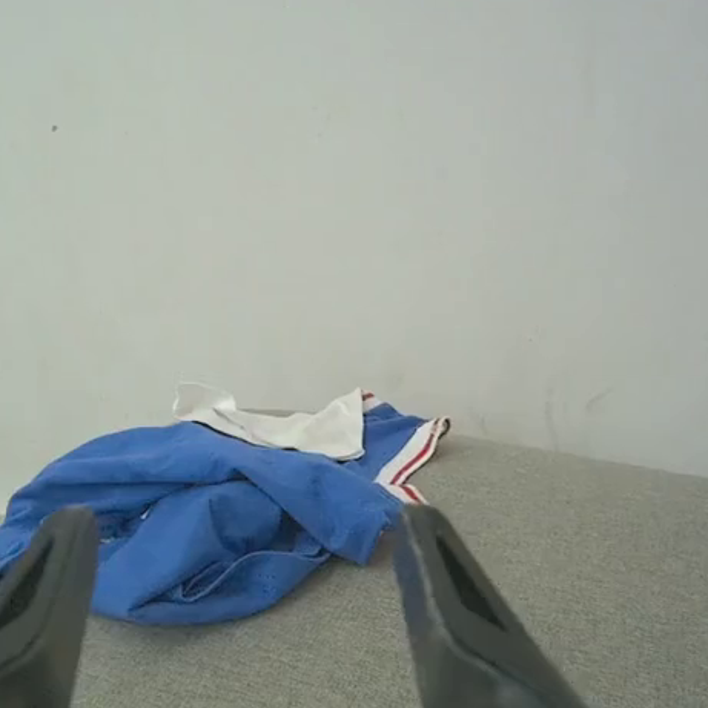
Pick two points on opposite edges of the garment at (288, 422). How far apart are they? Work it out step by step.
Real size: about 12.8 cm
Edge pixels: (175, 418), (361, 425)
Apparent size = sqrt((361 - 175)^2 + (425 - 418)^2) = 186 px
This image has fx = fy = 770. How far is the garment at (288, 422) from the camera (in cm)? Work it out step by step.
Distance = focal length * real size / apparent size = 770 * 12.8 / 186 = 53.0 cm
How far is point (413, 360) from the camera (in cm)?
71.5
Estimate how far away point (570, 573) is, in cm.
37.6
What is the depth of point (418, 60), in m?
0.61
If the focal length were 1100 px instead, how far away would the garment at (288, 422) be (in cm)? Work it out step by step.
Distance = focal length * real size / apparent size = 1100 * 12.8 / 186 = 75.7 cm
